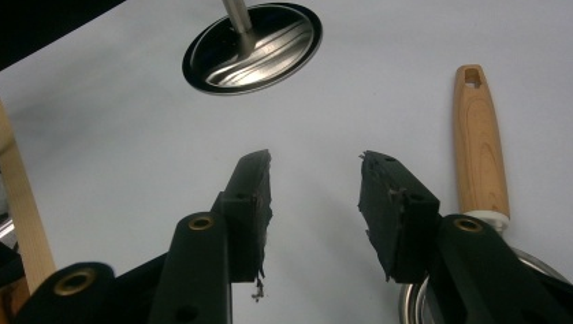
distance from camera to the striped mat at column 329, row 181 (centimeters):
Striped mat not visible
